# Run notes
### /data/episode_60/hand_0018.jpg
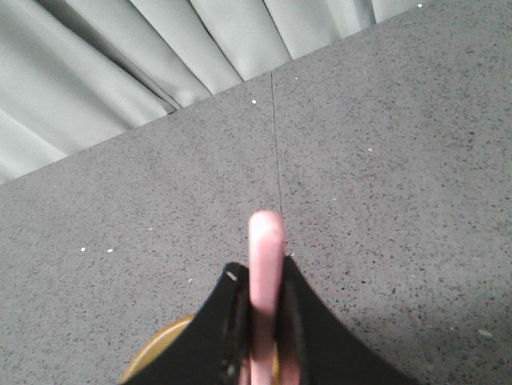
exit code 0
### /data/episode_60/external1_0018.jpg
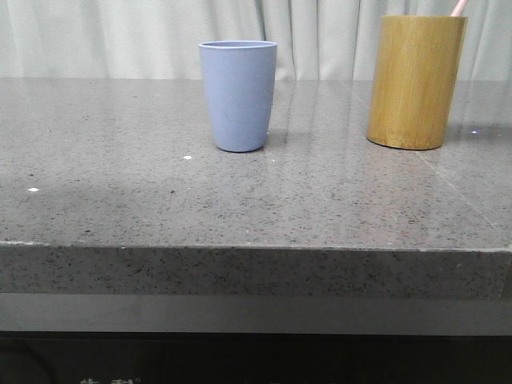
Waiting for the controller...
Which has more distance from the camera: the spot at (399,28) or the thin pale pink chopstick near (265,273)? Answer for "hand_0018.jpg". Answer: spot at (399,28)
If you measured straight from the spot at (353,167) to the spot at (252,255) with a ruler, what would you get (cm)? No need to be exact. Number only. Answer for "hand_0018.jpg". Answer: 29
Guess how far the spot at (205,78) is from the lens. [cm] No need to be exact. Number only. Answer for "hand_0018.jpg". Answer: 52
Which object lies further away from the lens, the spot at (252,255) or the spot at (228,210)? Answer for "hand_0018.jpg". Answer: spot at (228,210)
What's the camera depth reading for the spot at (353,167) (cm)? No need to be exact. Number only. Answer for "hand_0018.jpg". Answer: 36
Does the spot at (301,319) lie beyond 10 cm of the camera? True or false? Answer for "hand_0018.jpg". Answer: false
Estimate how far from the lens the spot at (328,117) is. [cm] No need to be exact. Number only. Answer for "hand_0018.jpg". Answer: 41
